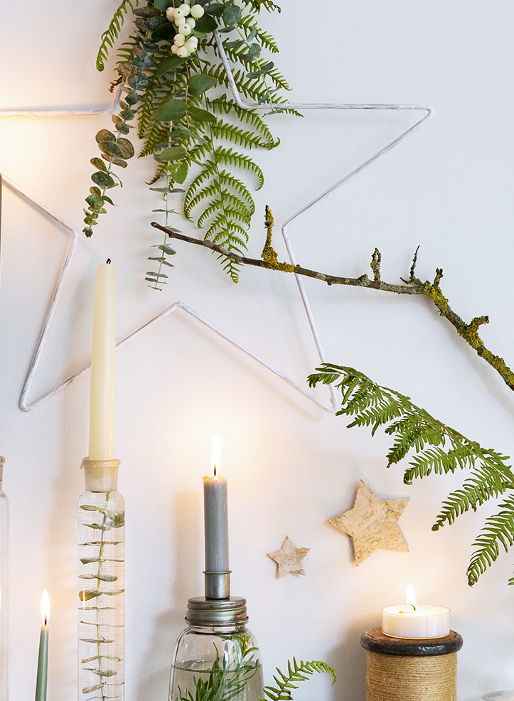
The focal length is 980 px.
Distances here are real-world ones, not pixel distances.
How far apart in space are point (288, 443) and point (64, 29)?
0.48 m

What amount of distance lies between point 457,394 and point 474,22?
0.38 m

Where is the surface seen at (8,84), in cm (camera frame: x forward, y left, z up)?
(101, 25, 27)

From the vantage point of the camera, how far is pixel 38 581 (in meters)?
0.98

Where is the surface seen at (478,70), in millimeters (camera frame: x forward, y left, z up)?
(1007, -226, 285)

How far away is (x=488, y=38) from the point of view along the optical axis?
3.31 feet

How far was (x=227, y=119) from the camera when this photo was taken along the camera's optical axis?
1.01 meters

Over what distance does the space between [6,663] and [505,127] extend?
72cm

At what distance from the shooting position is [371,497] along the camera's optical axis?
966mm

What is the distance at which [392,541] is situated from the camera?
0.96m

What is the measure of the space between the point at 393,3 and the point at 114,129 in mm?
312

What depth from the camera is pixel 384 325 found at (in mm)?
993

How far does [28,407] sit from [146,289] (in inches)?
6.6

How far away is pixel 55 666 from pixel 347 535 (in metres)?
0.32

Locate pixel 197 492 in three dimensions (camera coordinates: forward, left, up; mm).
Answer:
(985, 60, -142)

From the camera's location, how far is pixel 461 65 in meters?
1.01

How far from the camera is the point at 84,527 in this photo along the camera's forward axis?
94 cm

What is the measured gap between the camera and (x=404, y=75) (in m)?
1.01
